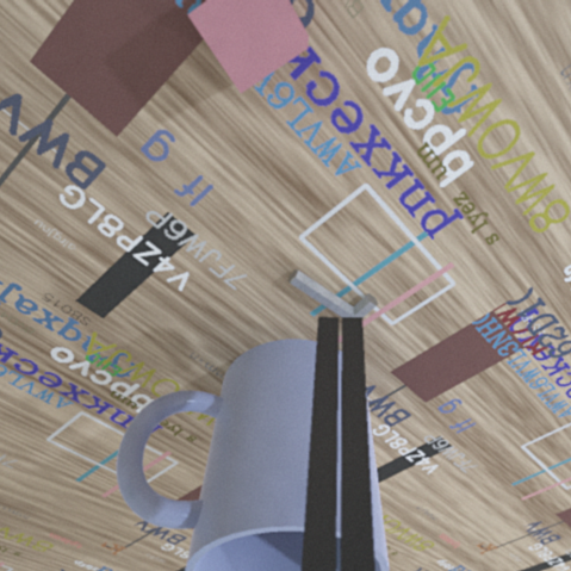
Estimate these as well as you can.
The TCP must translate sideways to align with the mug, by four centimetres to the left.
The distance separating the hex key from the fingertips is five centimetres.
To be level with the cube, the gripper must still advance three centimetres.
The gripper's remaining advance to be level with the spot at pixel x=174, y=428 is five centimetres.
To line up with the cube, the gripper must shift left.
